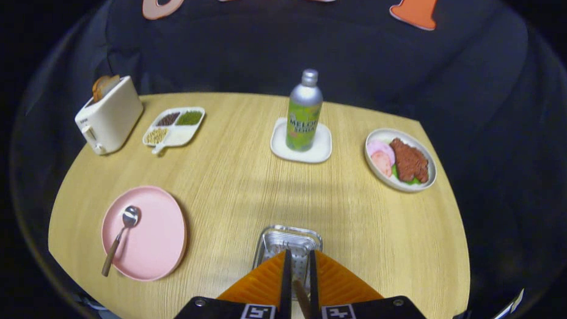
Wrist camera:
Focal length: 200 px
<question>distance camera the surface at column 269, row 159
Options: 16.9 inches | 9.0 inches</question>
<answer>16.9 inches</answer>
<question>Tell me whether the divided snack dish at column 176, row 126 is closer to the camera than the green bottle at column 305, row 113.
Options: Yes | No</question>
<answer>No</answer>
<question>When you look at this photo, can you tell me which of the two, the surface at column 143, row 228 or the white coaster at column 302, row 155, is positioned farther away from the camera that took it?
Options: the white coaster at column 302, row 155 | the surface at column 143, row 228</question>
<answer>the white coaster at column 302, row 155</answer>
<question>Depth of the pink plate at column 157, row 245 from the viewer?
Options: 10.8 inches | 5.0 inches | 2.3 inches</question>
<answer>10.8 inches</answer>
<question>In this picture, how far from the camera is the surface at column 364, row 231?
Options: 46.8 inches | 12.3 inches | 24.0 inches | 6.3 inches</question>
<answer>12.3 inches</answer>
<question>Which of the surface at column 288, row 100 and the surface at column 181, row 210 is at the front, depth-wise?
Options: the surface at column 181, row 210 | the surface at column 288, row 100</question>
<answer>the surface at column 181, row 210</answer>
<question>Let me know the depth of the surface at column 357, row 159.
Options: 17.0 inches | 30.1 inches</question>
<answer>17.0 inches</answer>
